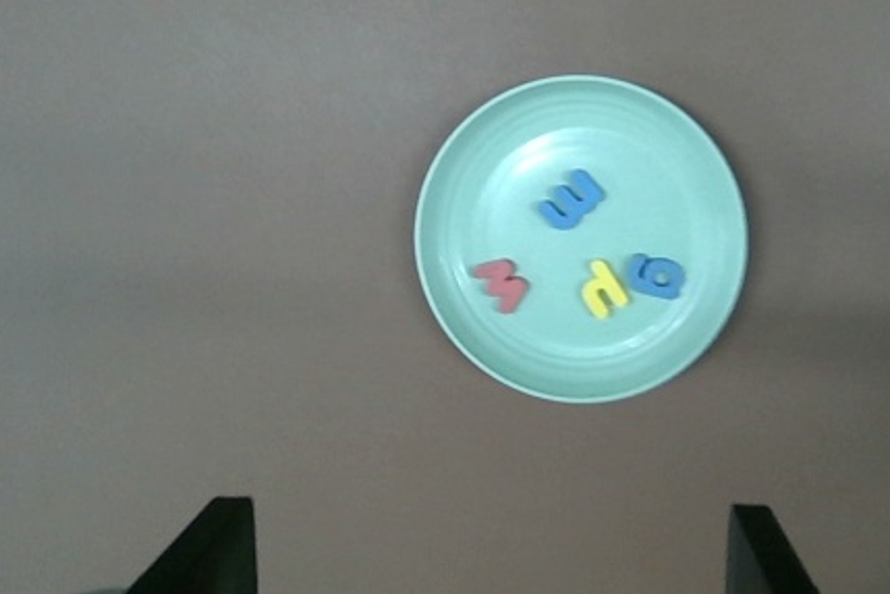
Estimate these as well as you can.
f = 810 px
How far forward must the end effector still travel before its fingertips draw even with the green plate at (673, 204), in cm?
approximately 33.8cm

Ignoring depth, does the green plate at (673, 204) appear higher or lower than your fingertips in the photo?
higher

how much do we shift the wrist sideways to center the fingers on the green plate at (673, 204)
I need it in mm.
right 89mm

